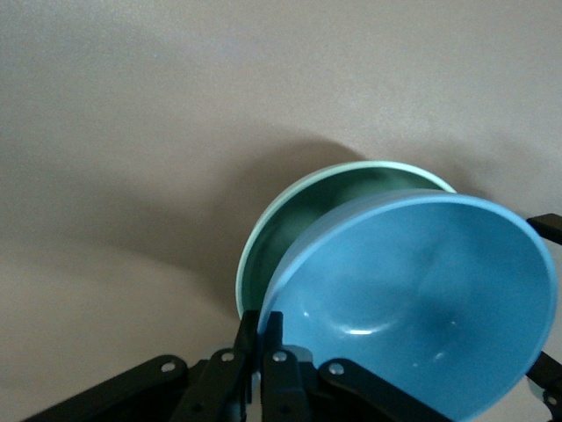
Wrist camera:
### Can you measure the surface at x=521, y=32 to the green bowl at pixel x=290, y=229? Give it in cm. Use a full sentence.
The vector from the surface at x=521, y=32 to the green bowl at pixel x=290, y=229 has a length of 17.6 cm.

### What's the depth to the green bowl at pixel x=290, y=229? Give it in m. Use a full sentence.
From the viewpoint of this photo, the green bowl at pixel x=290, y=229 is 0.198 m away.

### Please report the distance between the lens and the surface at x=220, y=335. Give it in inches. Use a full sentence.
The surface at x=220, y=335 appears at a camera distance of 9.5 in.

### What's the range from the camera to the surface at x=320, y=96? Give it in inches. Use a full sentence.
The surface at x=320, y=96 appears at a camera distance of 7.7 in.

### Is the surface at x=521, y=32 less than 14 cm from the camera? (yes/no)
no

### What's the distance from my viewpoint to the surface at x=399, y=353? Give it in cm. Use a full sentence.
The camera sees the surface at x=399, y=353 at a depth of 18.8 cm.

